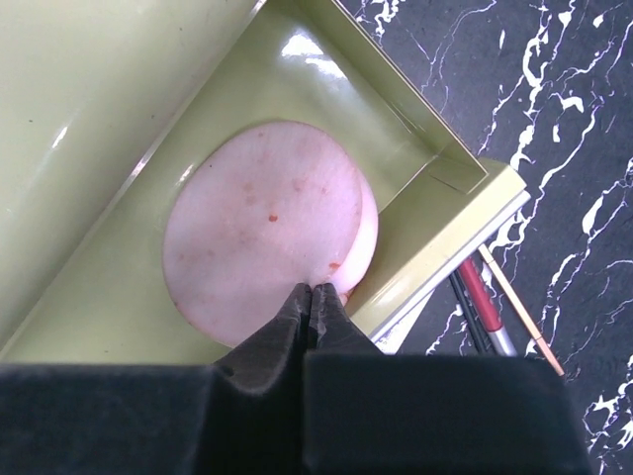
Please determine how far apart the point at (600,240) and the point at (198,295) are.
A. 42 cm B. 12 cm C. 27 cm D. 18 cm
C. 27 cm
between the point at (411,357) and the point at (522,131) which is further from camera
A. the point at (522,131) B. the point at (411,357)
A. the point at (522,131)
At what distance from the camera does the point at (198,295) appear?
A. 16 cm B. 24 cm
A. 16 cm
